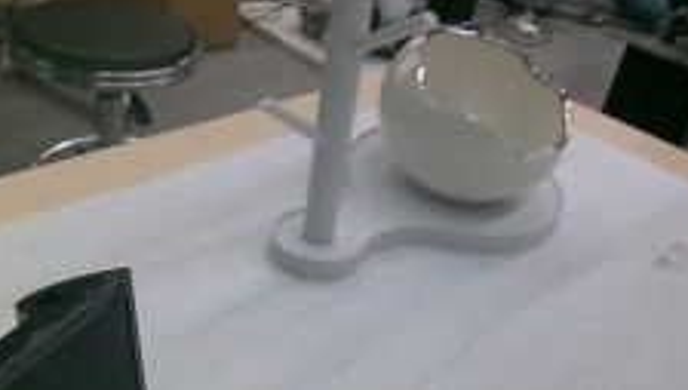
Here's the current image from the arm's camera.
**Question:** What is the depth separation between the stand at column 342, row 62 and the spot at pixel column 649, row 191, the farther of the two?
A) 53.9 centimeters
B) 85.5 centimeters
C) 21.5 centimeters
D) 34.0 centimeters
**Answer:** C

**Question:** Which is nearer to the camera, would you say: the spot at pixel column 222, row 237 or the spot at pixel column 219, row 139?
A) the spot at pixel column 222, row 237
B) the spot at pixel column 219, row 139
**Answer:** A

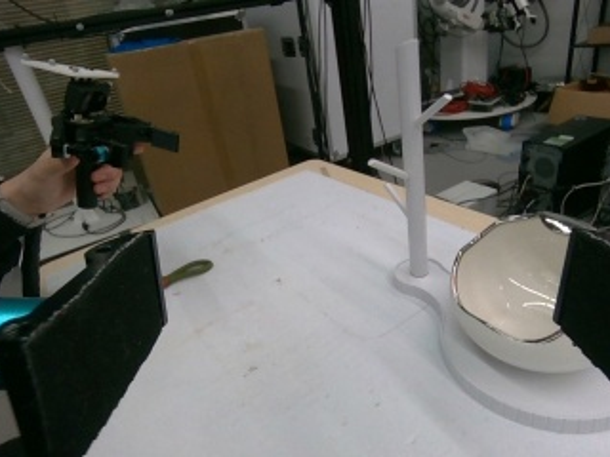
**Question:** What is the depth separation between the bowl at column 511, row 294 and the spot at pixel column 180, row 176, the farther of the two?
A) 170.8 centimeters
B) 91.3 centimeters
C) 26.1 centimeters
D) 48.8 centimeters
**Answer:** A

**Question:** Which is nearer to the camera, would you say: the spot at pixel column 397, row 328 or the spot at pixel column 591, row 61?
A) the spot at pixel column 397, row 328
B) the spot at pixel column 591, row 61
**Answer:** A

